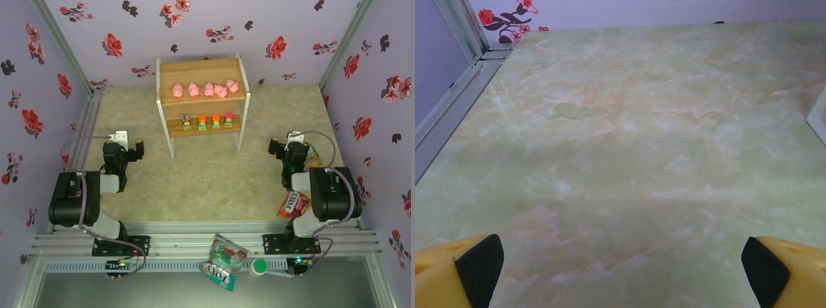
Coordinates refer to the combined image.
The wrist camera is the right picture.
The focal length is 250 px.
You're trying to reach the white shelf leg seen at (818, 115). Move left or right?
right

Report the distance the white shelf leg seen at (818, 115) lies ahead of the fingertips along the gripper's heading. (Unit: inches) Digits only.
6.2

